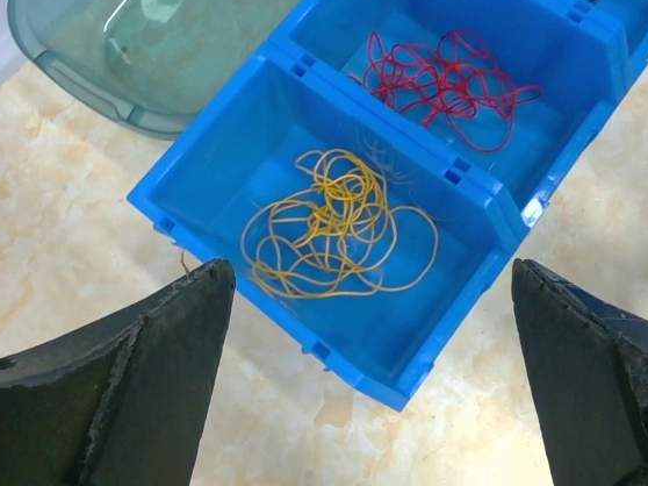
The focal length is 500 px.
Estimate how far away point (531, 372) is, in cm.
13.0
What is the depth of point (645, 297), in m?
0.42
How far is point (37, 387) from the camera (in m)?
0.06
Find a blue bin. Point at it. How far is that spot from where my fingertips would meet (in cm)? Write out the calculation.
Where the fingertips would meet: at (370, 272), depth ≈ 14.9 cm
Blue bin: at (378, 335), depth ≈ 41.7 cm
Forward = object depth - fingertip depth = 41.7 - 14.9 = 26.8 cm
Right of the fingertips ≈ 0.6 cm
Down from the fingertips ≈ 8.7 cm
Straight-line distance = √(forward² + right² + down²) = √(26.8² + 0.6² + 8.7²) = 28.2 cm
